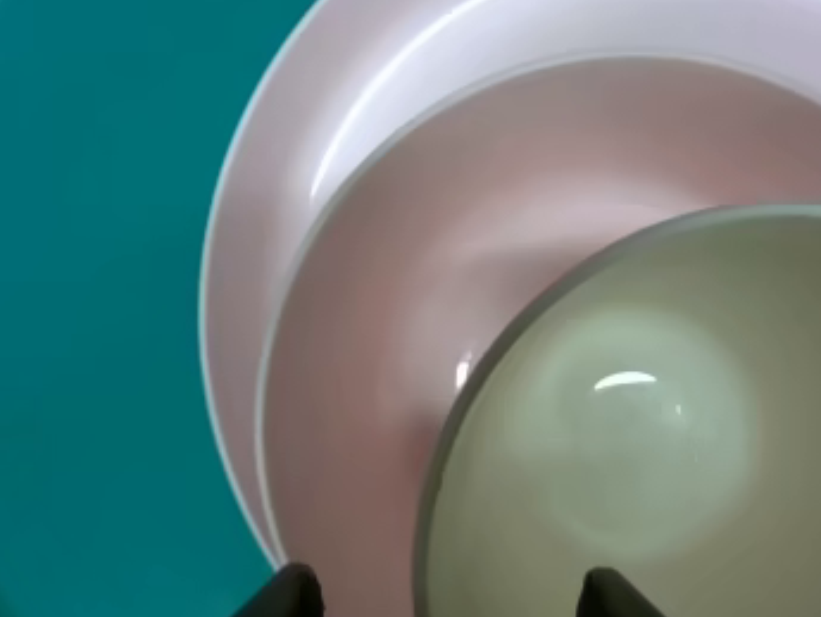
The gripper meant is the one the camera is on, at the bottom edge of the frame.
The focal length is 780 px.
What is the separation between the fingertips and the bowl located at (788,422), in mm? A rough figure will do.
82
